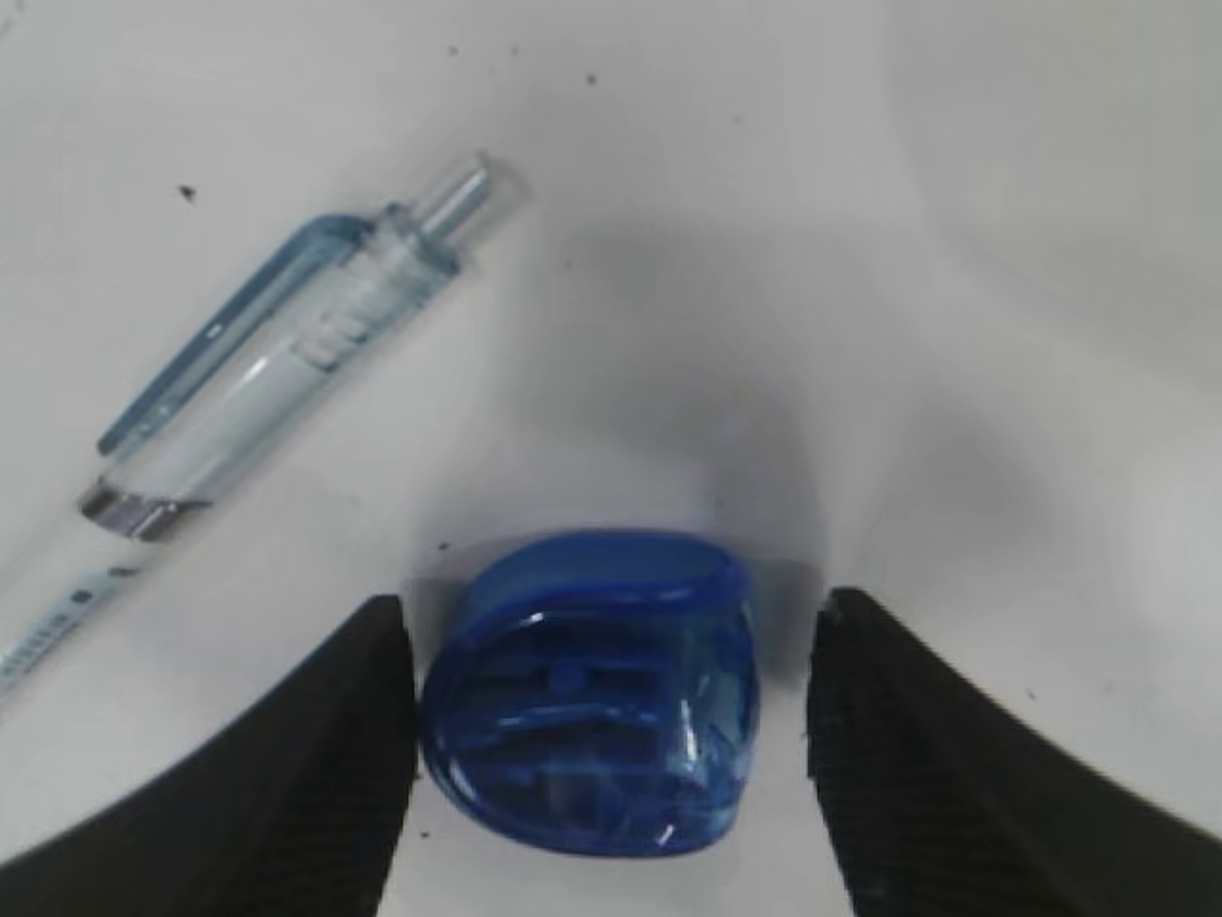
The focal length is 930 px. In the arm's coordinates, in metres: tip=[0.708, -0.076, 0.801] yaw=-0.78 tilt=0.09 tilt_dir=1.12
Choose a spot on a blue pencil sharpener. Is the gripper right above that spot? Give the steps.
Blue pencil sharpener: at (592, 705)
Spot straight below the gripper: (605, 618)
Offset right in the picture ≈ -0.001 m
Offset up in the picture ≈ -0.004 m
Picture right, in the arm's axes = (cos(yaw), sin(yaw)) = (cos(-0.78), sin(-0.78)) = (0.711, -0.703)
Picture up, in the arm's axes = (-sin(yaw), cos(yaw)) = (0.703, 0.711)
Move = offset right × picture right + offset up × picture up = -0.001 × (0.711, -0.703) + (-0.004) × (0.703, 0.711) = (-0.004, -0.002) m
Target = tip + move = (0.708, -0.076) + (-0.004, -0.002) = (0.704, -0.078) m
Length of the move = √((-0.004)² + (-0.002)²) = 0.004 m
Lined up (within 0.02 m)? 0.004 < 0.02, so yes
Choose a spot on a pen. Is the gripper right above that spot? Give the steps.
Pen: at (350, 277)
Spot straight below the gripper: (605, 618)
Offset right in the picture ≈ -0.029 m
Offset up in the picture ≈ 0.044 m
Picture right, in the arm's axes = (cos(yaw), sin(yaw)) = (cos(-0.78), sin(-0.78)) = (0.711, -0.703)
Picture up, in the arm's axes = (-sin(yaw), cos(yaw)) = (0.703, 0.711)
Move = offset right × picture right + offset up × picture up = -0.029 × (0.711, -0.703) + 0.044 × (0.703, 0.711) = (0.010, 0.052) m
Target = tip + move = (0.708, -0.076) + (0.010, 0.052) = (0.718, -0.024) m
Length of the move = √(0.010² + 0.052²) = 0.053 m
Lined up (within 0.02 m)? 0.053 ≥ 0.02, so no
